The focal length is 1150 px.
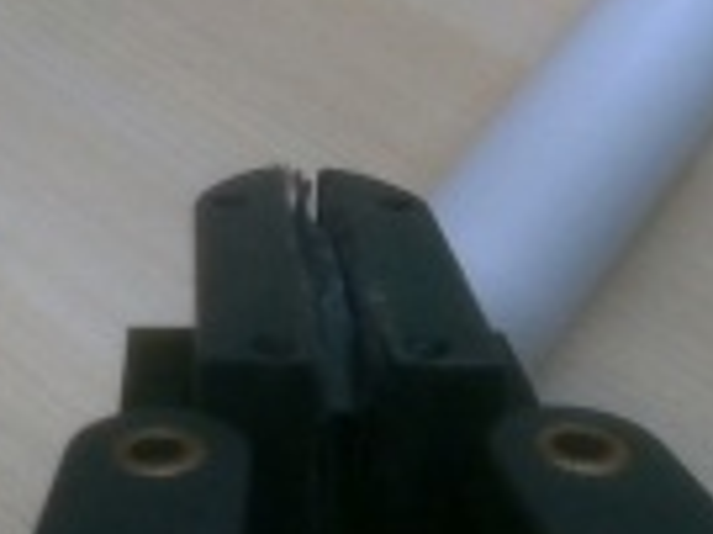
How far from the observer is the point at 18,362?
16.0cm

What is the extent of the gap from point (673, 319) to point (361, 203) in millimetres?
88

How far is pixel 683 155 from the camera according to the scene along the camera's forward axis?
0.173 metres

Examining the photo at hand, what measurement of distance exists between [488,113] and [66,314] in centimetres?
7.4

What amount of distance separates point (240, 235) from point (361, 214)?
0.035ft

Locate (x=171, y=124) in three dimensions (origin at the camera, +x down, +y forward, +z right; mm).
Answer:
(-23, 181, -30)

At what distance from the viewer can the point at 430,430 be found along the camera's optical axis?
0.252ft

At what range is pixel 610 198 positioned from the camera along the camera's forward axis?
0.529 feet

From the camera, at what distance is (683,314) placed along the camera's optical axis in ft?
0.570

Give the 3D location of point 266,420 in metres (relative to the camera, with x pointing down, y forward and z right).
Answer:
(0.010, 0.076, -0.006)

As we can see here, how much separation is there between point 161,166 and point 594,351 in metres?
0.070

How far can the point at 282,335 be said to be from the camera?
0.258 feet

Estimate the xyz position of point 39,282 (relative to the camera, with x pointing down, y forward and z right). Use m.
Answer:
(0.002, 0.166, -0.047)

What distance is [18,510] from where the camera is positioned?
150 millimetres

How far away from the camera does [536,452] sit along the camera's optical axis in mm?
72

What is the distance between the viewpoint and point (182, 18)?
0.630ft

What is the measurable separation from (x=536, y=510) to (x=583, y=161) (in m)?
0.099
